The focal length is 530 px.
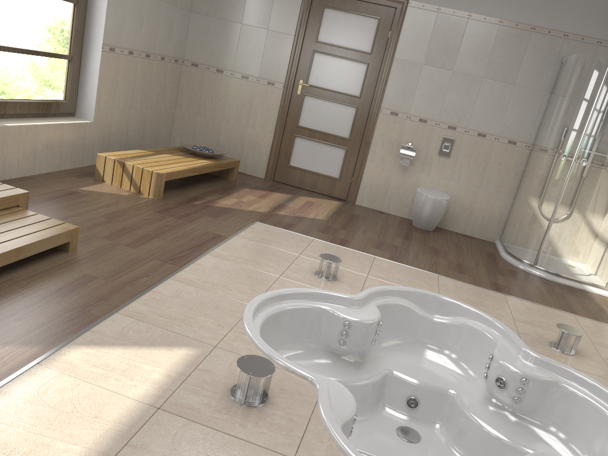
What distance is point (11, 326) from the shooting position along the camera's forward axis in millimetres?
2104

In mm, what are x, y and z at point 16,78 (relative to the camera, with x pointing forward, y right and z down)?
(3926, -2140, -1118)

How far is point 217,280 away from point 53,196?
5.18ft

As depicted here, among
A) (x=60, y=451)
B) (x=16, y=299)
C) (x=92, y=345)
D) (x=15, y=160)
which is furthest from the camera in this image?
(x=15, y=160)

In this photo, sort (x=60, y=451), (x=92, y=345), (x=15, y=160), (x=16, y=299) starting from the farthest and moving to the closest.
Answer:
(x=15, y=160), (x=16, y=299), (x=92, y=345), (x=60, y=451)

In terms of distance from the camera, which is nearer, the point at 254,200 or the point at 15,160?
the point at 15,160

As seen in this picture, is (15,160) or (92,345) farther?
(15,160)

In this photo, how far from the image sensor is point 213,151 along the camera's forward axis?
5465mm

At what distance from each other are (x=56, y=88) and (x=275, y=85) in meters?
2.24

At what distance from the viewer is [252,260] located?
11.2 ft

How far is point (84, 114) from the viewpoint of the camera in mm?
4656

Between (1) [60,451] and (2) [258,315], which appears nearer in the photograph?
(1) [60,451]

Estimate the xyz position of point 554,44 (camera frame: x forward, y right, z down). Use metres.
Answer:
(5.00, 2.38, -1.75)

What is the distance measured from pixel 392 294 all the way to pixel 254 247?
100cm

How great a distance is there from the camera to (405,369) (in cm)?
333

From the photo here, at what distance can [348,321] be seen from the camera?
9.98ft

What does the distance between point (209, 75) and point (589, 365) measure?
183 inches

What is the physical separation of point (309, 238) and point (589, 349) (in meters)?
2.05

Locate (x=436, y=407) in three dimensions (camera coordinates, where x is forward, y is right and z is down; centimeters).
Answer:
(322, 81, 110)

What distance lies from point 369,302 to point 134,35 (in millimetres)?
3388

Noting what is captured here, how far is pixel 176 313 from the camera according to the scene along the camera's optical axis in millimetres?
2517

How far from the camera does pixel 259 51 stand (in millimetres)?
5683

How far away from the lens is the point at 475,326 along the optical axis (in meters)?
3.38
